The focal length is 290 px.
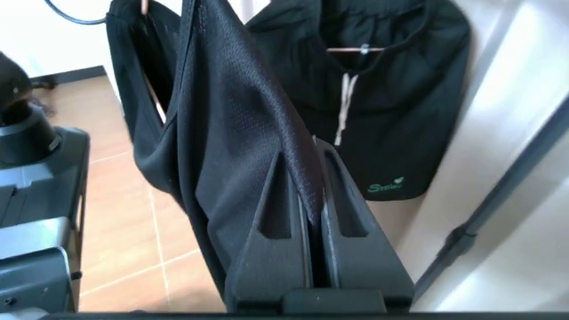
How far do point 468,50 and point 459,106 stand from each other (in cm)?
12.4

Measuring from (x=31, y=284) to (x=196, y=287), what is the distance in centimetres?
81.5

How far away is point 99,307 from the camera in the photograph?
3.446ft

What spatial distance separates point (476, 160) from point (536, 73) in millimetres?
205

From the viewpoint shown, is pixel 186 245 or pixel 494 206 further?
pixel 186 245

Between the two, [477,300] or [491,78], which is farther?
[477,300]

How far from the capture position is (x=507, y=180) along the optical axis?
1.070ft

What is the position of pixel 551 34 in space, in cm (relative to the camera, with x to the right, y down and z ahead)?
(39.9, -18.8, 41.6)

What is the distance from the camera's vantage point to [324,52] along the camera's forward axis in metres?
0.52

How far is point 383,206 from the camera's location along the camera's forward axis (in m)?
0.93

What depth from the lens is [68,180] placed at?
44.9 cm

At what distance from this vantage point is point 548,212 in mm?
498

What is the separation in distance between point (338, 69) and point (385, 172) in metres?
0.30

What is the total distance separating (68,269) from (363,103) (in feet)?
1.91

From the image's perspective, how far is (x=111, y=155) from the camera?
62.71 inches

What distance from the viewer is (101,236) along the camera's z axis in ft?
4.05

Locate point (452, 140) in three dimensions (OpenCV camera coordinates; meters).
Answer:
(0.370, -0.043, 0.613)

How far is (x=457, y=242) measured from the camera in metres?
0.42

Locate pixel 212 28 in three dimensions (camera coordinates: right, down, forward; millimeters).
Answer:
(-30, -56, 121)

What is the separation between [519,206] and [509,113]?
7.13 inches

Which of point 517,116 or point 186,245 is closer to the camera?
point 517,116

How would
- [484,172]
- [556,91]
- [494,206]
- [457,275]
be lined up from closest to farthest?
[494,206], [556,91], [484,172], [457,275]

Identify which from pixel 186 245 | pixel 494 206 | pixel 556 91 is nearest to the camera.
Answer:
pixel 494 206
